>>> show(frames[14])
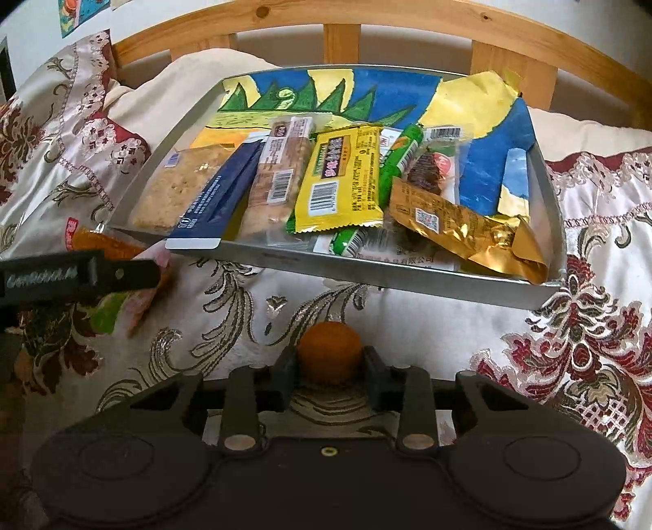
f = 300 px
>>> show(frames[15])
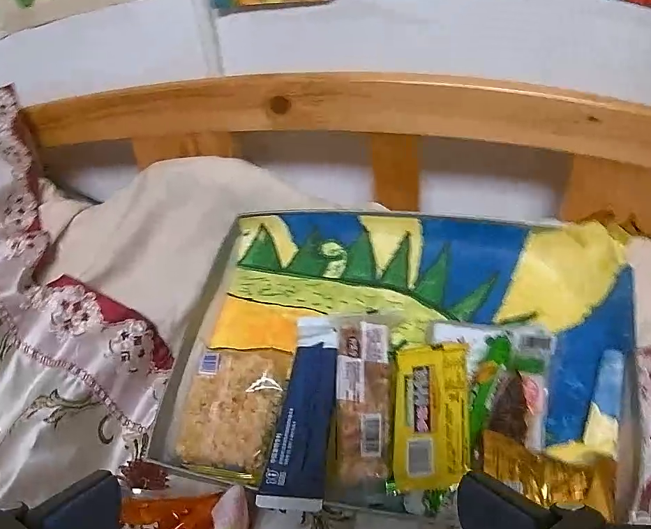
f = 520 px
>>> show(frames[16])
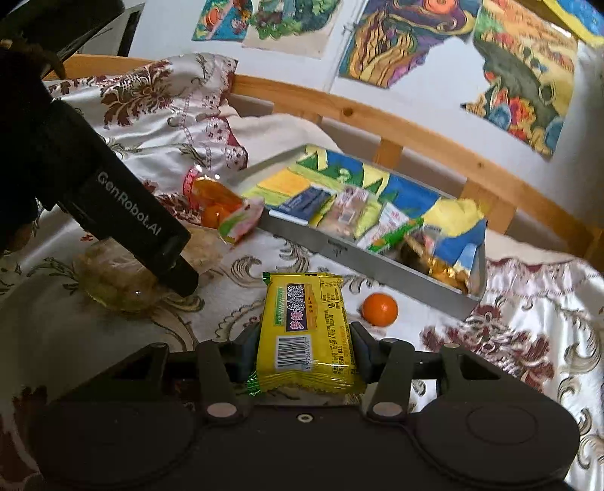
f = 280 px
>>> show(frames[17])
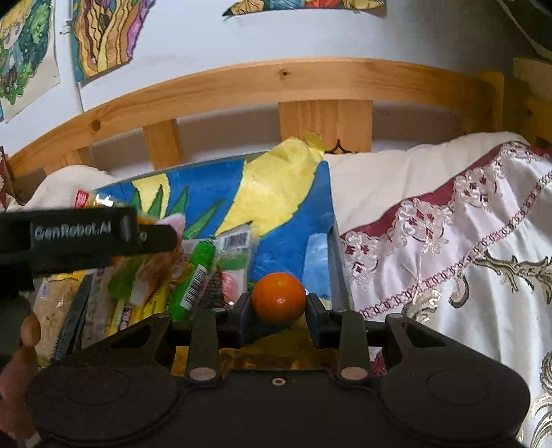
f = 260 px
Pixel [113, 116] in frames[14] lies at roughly 265 mm from the camera.
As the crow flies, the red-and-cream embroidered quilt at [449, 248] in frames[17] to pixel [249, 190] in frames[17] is 196 mm.
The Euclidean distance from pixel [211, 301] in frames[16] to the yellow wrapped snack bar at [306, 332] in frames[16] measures 108 mm.
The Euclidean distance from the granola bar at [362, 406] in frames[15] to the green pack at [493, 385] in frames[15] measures 93 mm.
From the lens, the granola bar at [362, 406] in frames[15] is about 345 mm away.
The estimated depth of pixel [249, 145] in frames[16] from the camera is 462 mm.
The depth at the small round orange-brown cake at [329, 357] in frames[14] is 124 mm.
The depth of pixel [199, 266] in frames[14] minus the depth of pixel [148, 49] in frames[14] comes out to -121 mm.
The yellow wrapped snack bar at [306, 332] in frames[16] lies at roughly 131 mm from the camera.
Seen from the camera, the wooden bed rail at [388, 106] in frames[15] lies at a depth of 444 mm.
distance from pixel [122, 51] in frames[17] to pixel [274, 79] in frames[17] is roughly 267 mm
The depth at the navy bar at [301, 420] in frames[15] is 351 mm.
